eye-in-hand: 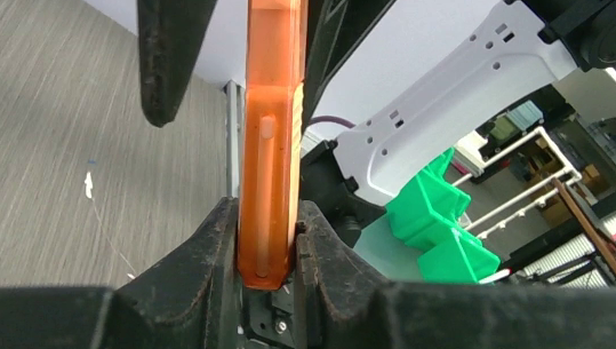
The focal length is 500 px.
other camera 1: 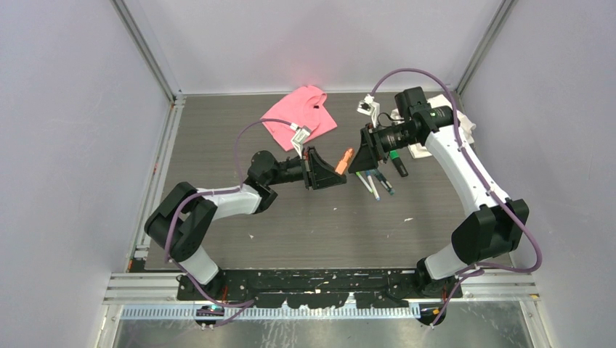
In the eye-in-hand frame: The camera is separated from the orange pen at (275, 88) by ten centimetres.
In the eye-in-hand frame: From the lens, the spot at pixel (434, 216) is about seventy-six centimetres away.
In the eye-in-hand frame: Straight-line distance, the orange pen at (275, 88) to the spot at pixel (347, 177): thirty-three centimetres.
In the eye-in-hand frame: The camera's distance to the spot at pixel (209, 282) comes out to eight centimetres.
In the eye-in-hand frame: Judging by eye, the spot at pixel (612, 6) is thirty-three centimetres from the camera.
